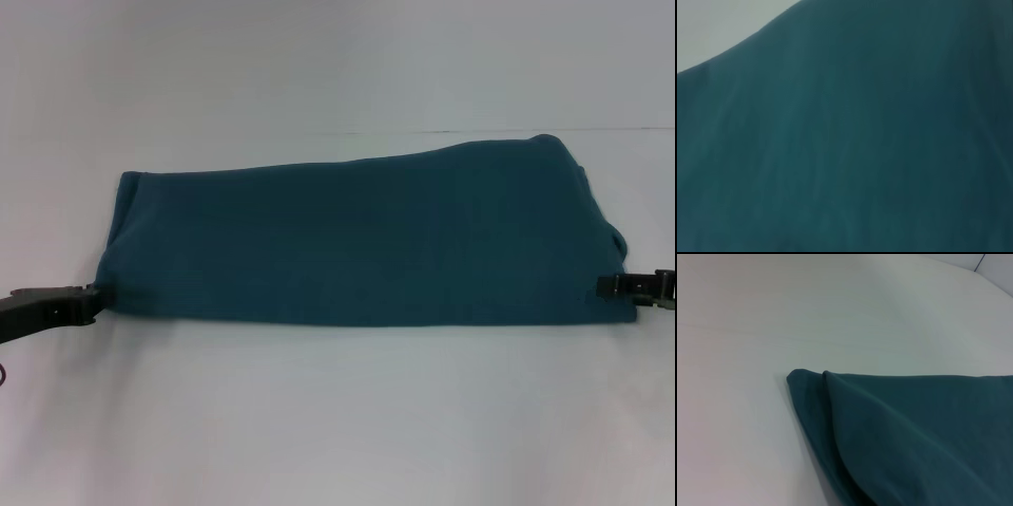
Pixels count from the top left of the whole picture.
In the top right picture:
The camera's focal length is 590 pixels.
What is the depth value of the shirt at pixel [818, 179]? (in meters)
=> 0.290 meters.
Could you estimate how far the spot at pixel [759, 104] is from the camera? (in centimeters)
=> 35.2 centimeters.
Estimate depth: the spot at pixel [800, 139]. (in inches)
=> 12.3 inches.
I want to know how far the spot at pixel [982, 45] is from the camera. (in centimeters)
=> 26.3 centimeters.
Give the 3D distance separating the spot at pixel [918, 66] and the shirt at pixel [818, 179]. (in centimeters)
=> 7.3 centimeters.
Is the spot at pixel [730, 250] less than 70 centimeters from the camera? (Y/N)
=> Y.
